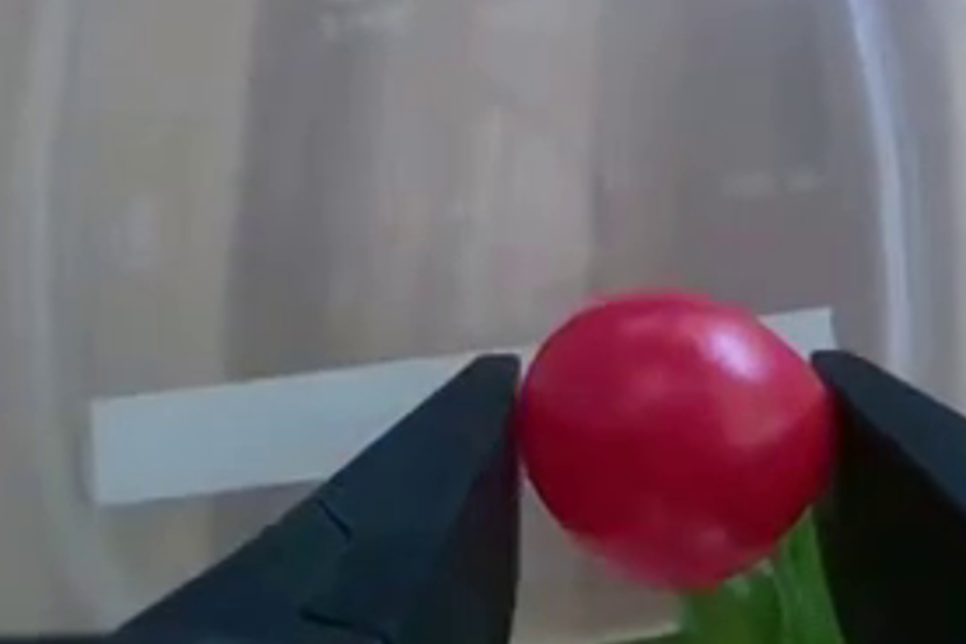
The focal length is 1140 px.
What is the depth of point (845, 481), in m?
0.092
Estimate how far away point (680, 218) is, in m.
0.140
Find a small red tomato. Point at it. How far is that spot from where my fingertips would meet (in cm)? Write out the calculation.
Where the fingertips would meet: at (681, 404), depth ≈ 10.9 cm
Small red tomato: at (673, 432), depth ≈ 8.8 cm
Forward = object depth − fingertip depth = 8.8 − 10.9 = -2.1 cm
Right of the fingertips ≈ -0.3 cm
Down from the fingertips ≈ -0.1 cm
Distance = √(forward² + right² + down²) = √((-2.1)² + (-0.3)² + (-0.1)²) = 2.1 cm
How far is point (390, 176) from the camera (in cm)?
14.1
